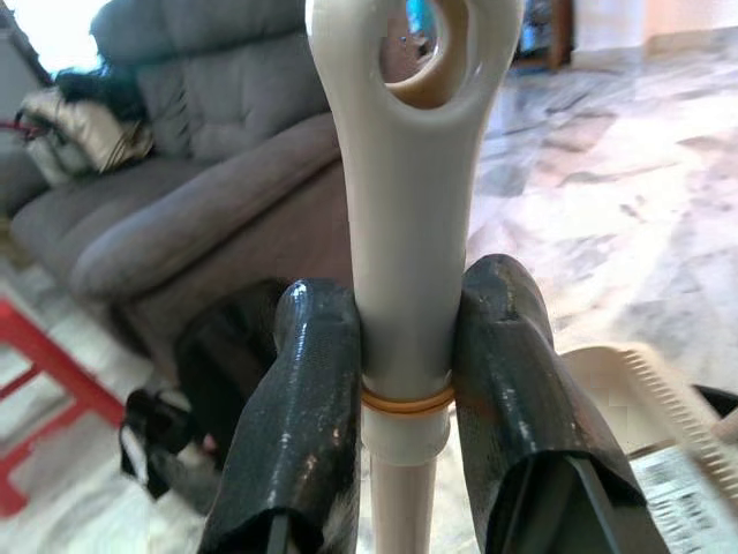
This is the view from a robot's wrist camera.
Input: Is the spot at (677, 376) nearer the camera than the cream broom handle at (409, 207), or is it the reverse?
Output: The cream broom handle at (409, 207) is nearer the lens.
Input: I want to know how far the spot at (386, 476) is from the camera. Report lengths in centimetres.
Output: Estimated at 11 cm.
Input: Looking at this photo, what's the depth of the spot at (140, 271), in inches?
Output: I'd estimate 32 in.
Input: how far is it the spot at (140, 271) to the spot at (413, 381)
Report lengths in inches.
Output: I'd say 32 in.
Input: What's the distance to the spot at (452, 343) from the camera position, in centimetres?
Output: The depth is 9 cm.
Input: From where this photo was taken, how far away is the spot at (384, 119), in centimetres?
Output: Depth: 6 cm.
